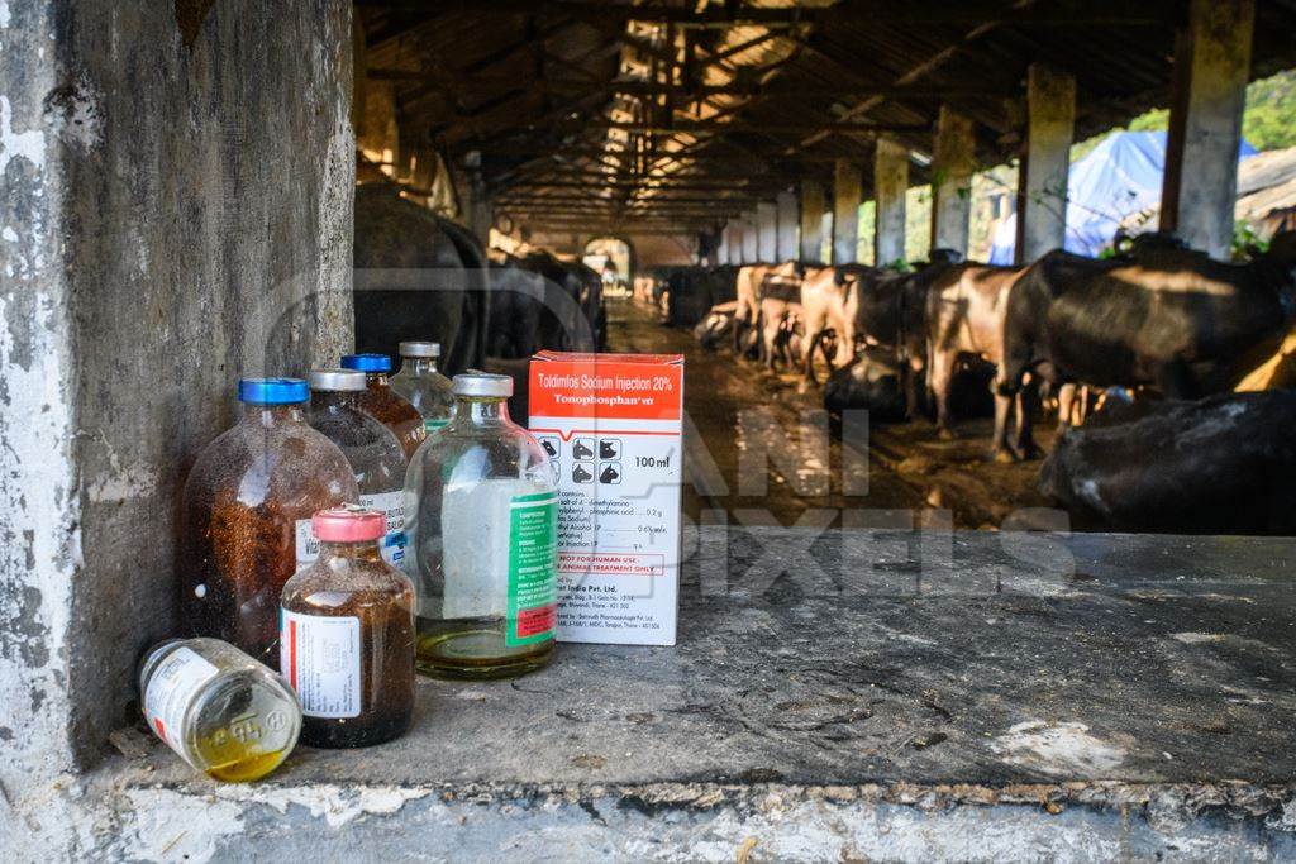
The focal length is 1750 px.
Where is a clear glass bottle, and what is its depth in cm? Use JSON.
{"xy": [484, 539], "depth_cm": 62.8}
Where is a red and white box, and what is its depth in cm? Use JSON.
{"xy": [613, 488], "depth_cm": 64.9}
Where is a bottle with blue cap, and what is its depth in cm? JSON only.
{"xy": [256, 516], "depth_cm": 58.4}
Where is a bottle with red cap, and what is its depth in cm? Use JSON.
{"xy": [348, 636], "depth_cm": 54.7}
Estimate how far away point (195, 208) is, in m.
0.598
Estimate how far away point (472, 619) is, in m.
0.639
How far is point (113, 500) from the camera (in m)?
0.556
